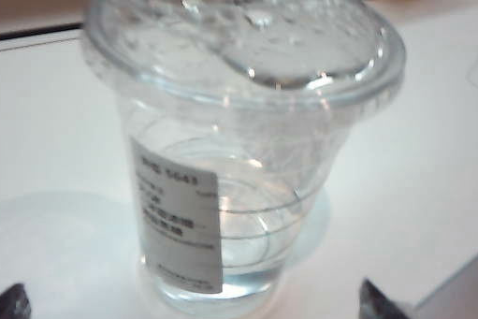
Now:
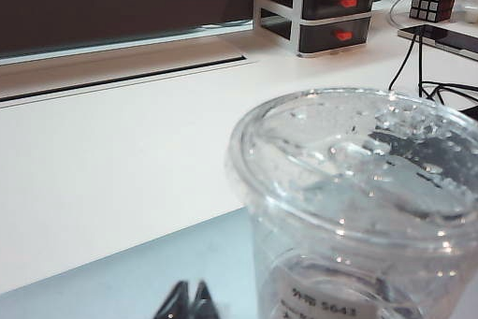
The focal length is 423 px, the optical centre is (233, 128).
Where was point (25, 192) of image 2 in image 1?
[44, 233]
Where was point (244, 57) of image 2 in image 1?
out of view
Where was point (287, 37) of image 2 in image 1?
out of view
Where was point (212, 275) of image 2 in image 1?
out of view
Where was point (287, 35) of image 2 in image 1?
out of view
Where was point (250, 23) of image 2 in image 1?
out of view
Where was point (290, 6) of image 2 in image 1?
out of view
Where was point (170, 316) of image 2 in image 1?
on the gripper
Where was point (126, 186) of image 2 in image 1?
hidden
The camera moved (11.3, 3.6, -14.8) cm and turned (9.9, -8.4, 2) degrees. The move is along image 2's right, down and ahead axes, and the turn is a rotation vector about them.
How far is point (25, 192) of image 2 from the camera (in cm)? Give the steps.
In image 1: (44, 233)
Lens distortion: small
Corrected for the turn = (44, 233) rotated by (-9.9, 8.4, -2) degrees = (111, 313)
Disparity in y = 313 − 192 = 121 px
Pixels from centre = 313 − 128 = 185 px
Depth = (focal length × move down − pixels from centre × move ahead) / disparity = (423 × 3.6 − 185 × (-14.8)) / 121 = (1522.8 − (-2738)) / 121 = 4260.8 / 121 = 35.2 cm
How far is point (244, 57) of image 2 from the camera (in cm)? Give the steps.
In image 1: out of view, so can't triangulate
Depth by eye ≈ 64.7 cm
